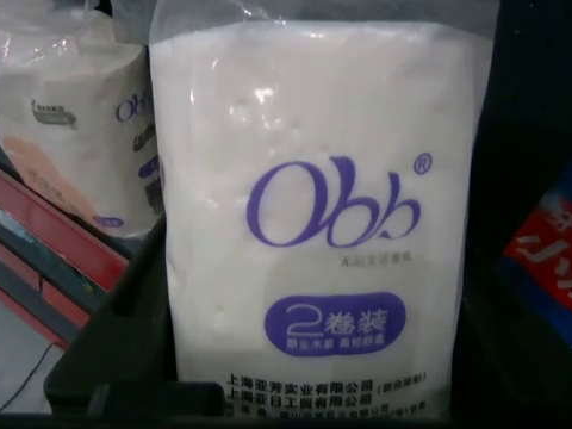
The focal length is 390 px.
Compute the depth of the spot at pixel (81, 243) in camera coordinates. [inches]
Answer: 13
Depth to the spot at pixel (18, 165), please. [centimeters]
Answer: 32
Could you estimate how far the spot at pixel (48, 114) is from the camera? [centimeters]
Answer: 23
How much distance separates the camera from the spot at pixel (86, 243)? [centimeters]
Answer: 33
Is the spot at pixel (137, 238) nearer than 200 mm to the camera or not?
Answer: no
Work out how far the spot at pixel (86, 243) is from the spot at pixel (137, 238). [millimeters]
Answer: 46
